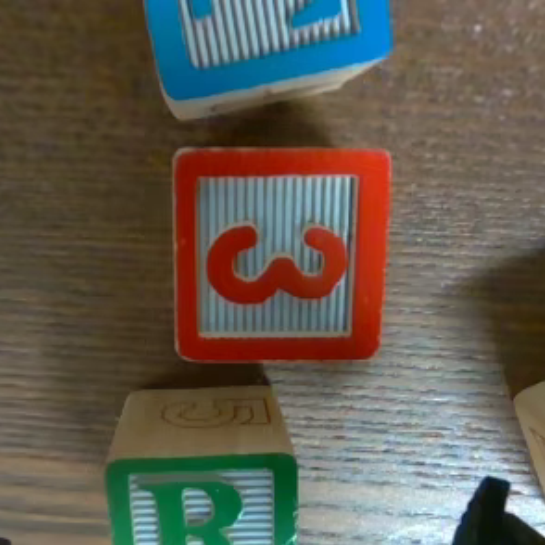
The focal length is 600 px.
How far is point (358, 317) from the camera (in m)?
0.09
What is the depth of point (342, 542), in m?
0.13
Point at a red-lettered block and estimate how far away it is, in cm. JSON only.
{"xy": [280, 206], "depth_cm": 8.3}
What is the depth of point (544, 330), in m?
0.12
